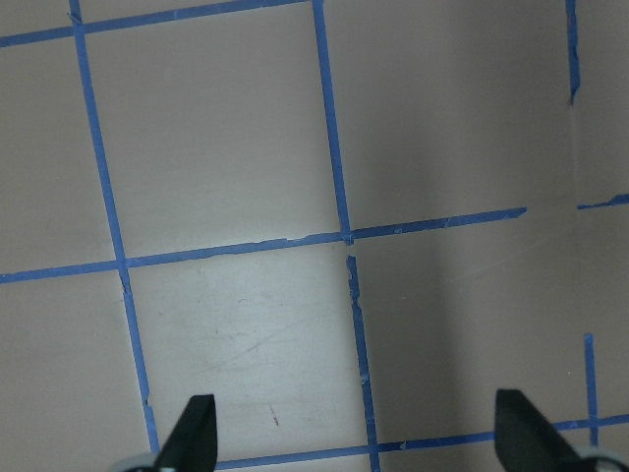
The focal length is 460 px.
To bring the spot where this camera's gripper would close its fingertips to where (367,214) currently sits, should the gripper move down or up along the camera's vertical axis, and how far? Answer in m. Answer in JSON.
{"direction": "up", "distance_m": 0.081}

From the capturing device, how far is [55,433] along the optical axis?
0.513 metres

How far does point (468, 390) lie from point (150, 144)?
1.405 ft

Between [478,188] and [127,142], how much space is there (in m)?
0.365

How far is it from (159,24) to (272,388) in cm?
39.7

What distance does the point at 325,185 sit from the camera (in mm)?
472

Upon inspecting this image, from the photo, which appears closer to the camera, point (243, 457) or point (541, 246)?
point (541, 246)

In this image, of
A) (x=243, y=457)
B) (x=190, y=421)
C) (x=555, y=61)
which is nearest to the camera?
(x=190, y=421)

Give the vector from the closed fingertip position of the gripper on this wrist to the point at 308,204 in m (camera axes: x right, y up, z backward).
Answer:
(-0.022, 0.093, -0.315)

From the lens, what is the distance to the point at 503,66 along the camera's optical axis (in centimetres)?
45.3

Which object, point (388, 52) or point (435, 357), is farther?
point (435, 357)

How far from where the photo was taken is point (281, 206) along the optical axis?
0.476 meters

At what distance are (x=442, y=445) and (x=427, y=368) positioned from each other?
9.3 centimetres

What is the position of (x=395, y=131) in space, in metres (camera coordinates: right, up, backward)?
(0.080, 0.108, -0.464)

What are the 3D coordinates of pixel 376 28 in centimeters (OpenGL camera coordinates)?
(5.9, 20.8, -45.1)

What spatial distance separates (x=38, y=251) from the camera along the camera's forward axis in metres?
0.486

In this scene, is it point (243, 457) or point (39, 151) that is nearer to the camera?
point (39, 151)

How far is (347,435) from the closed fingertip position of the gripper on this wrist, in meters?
0.384

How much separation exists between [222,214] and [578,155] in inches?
14.57

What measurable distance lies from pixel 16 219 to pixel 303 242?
30.5 centimetres

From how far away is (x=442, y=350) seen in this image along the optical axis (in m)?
0.493

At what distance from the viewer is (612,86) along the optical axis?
17.86 inches

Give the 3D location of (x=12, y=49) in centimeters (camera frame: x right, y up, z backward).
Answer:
(-30.9, 19.1, -45.9)

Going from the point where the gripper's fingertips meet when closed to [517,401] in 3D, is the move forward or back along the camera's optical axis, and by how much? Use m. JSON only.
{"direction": "back", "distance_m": 0.027}

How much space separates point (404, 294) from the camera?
1.592ft

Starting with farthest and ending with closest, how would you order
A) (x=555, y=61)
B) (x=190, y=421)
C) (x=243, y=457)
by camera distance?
(x=243, y=457), (x=555, y=61), (x=190, y=421)

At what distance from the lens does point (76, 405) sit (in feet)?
1.669
